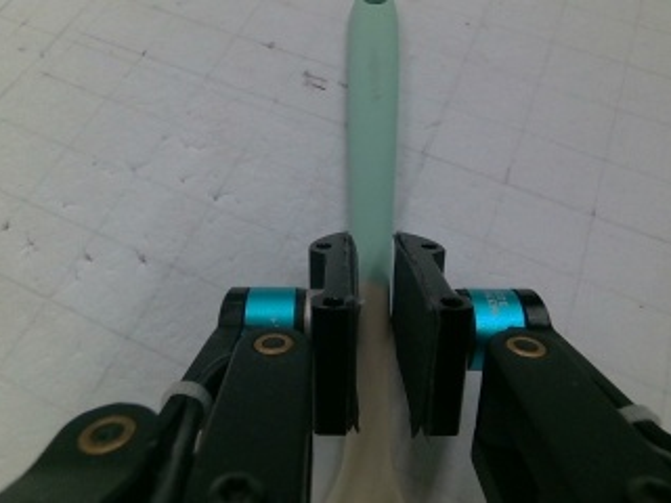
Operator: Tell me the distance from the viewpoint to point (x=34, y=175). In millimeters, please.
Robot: About 127 millimeters
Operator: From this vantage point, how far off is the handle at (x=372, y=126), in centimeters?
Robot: About 13.2 centimeters
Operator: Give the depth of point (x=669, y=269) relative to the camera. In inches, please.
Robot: About 4.6 inches
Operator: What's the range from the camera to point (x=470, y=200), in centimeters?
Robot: About 12.5 centimeters
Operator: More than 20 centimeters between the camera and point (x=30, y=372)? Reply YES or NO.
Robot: NO
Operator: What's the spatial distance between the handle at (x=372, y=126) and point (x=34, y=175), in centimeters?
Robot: About 9.7 centimeters
